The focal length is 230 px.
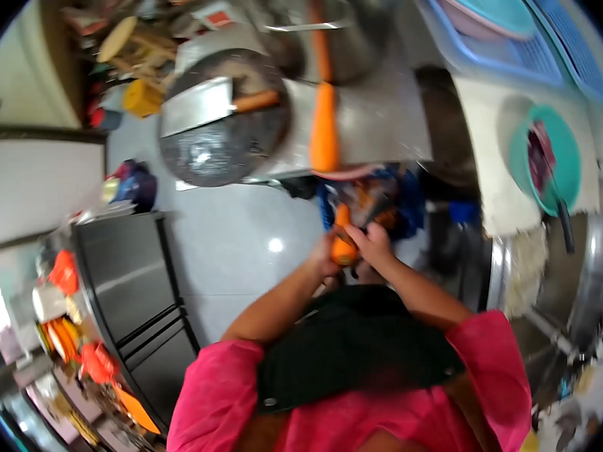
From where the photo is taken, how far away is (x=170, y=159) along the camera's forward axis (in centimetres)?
48.4

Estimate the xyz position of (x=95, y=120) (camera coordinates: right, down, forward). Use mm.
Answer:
(-1622, -842, 1131)

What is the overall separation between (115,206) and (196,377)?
1.200 m

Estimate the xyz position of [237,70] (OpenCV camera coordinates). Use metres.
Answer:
(-0.143, -0.351, 0.424)

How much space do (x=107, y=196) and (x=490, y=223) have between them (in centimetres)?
191.4

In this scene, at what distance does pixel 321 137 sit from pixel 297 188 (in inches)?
21.87

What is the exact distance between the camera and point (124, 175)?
46.79 inches

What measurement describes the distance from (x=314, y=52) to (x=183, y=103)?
0.335 metres

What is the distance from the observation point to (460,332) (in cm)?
25.6

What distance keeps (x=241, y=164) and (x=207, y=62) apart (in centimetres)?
30.5

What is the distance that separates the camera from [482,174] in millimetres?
336

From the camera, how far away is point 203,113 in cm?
44.0

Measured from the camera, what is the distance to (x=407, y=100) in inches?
15.91

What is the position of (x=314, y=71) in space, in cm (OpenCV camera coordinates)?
(2.7, -32.4, 40.9)

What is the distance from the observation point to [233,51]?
0.423 metres

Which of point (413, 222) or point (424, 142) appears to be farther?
point (413, 222)

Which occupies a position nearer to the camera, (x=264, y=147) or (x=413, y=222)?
(x=264, y=147)

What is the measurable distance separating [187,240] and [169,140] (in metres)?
1.065

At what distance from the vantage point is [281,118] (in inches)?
17.29

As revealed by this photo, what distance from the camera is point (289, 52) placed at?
1.165 feet
